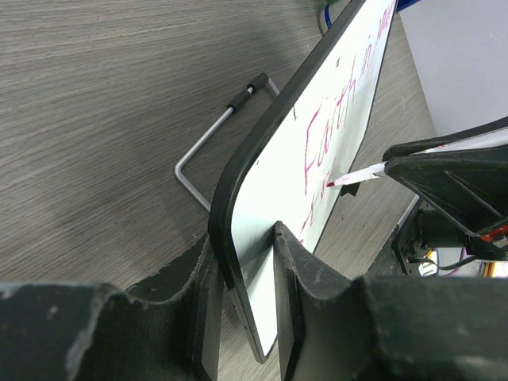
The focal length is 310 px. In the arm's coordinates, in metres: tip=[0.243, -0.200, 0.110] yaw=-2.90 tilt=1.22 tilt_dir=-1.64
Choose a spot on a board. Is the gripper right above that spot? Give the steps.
Board: at (302, 144)
Where the gripper would land: (160, 241)
Offset right in the picture ≈ 0.013 m
Offset up in the picture ≈ 0.039 m
Picture right, in the arm's axes = (cos(yaw), sin(yaw)) = (cos(-2.90), sin(-2.90)) = (-0.971, -0.239)
Picture up, in the arm's axes = (-sin(yaw), cos(yaw)) = (0.239, -0.971)
Move = offset right × picture right + offset up × picture up = 0.013 × (-0.971, -0.239) + 0.039 × (0.239, -0.971) = (-0.003, -0.041) m
Target = tip + move = (0.243, -0.200) + (-0.003, -0.041) = (0.240, -0.241) m
Length of the move = √((-0.003)² + (-0.041)²) = 0.041 m
Lined up (within 0.02 m)? 0.041 ≥ 0.02, so no
